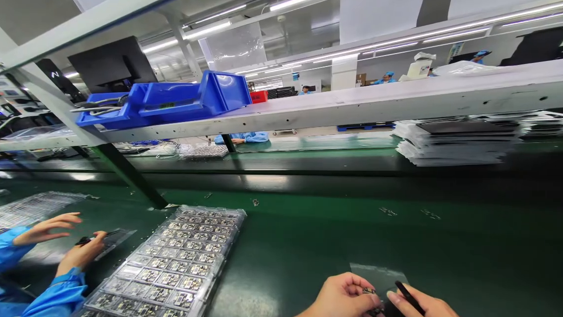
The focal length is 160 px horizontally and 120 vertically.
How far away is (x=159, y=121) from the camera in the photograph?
1.544ft

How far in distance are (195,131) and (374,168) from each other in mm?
908

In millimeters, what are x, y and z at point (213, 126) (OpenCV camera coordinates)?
(-169, -104, 381)

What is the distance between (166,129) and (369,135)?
1.45m

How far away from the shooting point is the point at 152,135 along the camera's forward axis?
1.437 ft

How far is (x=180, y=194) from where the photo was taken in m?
0.77

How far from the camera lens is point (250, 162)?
1108mm

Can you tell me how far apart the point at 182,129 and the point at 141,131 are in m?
0.15

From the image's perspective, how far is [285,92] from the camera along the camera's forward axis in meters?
2.95

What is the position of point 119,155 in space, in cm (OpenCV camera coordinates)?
(-57.8, -1.2, 52.7)

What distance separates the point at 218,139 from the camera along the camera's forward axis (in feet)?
5.00

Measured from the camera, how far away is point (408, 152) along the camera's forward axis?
82.8cm

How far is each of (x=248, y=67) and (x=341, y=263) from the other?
1336 millimetres

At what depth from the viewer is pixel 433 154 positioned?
0.73 m

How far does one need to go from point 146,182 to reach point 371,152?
1.19 metres

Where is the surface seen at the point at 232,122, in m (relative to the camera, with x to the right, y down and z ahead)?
(-0.116, -0.113, 0.362)

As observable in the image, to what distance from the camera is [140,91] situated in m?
0.40

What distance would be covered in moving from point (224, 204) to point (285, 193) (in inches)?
10.84
